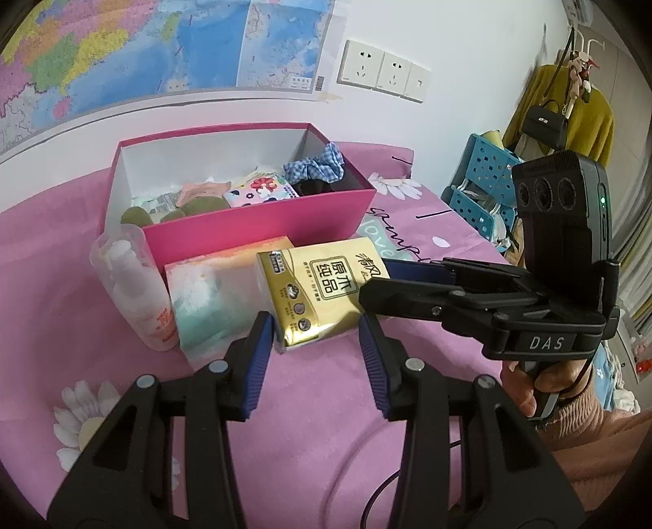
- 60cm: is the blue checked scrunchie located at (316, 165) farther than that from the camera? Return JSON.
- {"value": false}
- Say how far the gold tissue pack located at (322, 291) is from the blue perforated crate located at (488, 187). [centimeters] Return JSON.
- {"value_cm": 84.3}
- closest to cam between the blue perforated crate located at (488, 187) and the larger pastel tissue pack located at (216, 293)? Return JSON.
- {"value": "larger pastel tissue pack"}
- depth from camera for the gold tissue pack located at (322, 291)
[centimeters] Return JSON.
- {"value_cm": 12.5}
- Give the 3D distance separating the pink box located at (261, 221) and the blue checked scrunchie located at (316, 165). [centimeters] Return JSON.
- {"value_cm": 10.1}
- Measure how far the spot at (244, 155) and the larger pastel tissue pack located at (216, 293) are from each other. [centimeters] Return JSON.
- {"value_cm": 24.3}
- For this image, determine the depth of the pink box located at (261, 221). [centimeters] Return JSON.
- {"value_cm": 22.0}
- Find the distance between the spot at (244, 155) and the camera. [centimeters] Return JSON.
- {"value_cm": 34.1}
